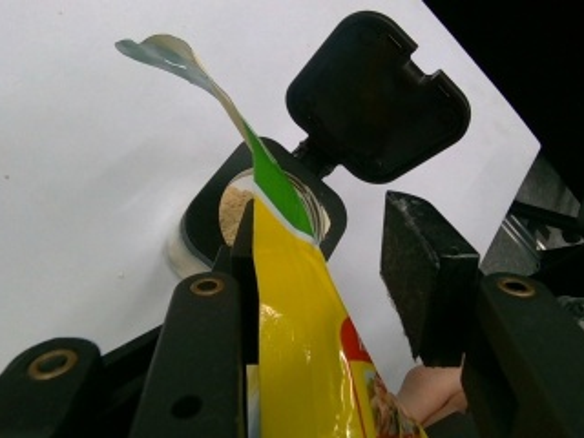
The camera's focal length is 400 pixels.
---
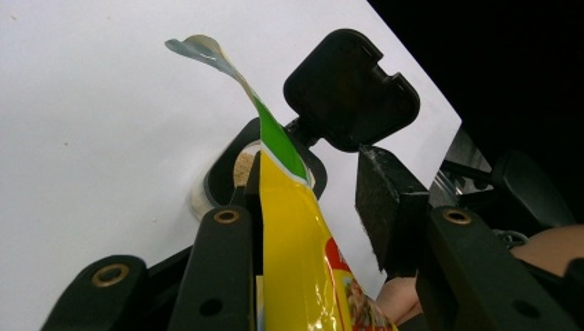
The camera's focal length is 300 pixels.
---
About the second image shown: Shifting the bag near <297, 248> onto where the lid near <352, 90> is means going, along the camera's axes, 1.4 inches to the right, 2.7 inches up and 4.4 inches forward.
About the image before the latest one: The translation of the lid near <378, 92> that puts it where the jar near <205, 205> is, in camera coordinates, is 3.2 inches to the left, 2.0 inches down and 0.6 inches forward.
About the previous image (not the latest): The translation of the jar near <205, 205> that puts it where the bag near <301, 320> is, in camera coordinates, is 1.8 inches to the right, 1.1 inches down and 4.4 inches back.
